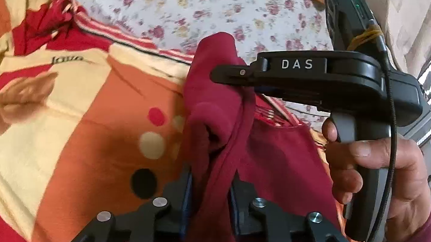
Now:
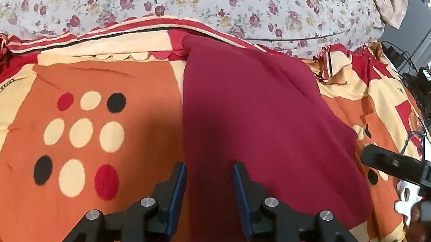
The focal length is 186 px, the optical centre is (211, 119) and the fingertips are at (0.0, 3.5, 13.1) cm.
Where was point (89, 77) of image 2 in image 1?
[176, 100]
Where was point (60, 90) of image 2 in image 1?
[146, 101]
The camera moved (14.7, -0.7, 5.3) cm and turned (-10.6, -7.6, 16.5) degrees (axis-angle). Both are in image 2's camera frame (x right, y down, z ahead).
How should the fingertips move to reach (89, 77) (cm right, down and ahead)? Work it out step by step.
Match in image 1: (176, 100)
Lens distortion: too large to triangulate
Depth by eye: about 22.3 cm
Right of the camera: about -17.7 cm
Down from the camera: about -6.1 cm
Offset = (right, down, depth) - fingertips = (-17.7, -6.1, 22.3) - (0.0, 3.5, 13.1) = (-17.7, -9.6, 9.2) cm
Would closing now pinch that exact spot? no
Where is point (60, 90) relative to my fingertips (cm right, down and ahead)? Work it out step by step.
Match in image 1: (146, 101)
Lens distortion: too large to triangulate
Depth by eye: about 19.3 cm
Right of the camera: about -21.1 cm
Down from the camera: about -4.0 cm
Offset = (right, down, depth) - fingertips = (-21.1, -4.0, 19.3) - (0.0, 3.5, 13.1) = (-21.1, -7.5, 6.2) cm
Would closing now pinch that exact spot? no
